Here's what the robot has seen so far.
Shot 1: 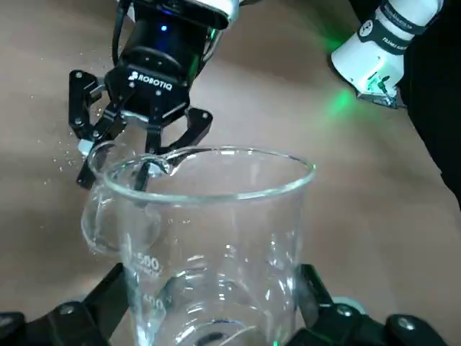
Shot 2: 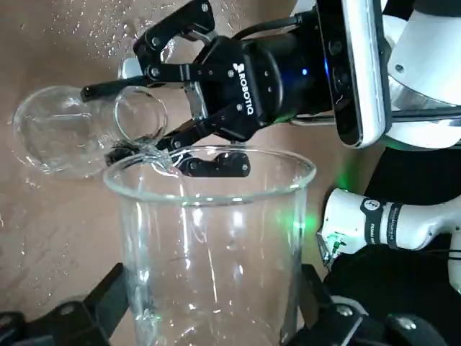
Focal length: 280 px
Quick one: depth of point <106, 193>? Estimated at 306 mm.
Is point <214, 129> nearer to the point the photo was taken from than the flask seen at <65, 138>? yep
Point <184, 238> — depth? Roughly 126 mm from the viewpoint.
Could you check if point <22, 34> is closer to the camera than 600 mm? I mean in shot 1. yep
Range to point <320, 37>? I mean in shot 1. Approximately 825 mm.
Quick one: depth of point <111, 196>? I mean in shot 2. Point <111, 196> sits about 311 mm away.
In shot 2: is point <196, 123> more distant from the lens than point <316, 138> nope
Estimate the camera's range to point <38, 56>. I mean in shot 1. Point <38, 56> sits about 414 mm away.
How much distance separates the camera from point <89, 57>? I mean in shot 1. The depth is 451 mm.
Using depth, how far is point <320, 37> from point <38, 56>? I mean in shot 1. ~727 mm
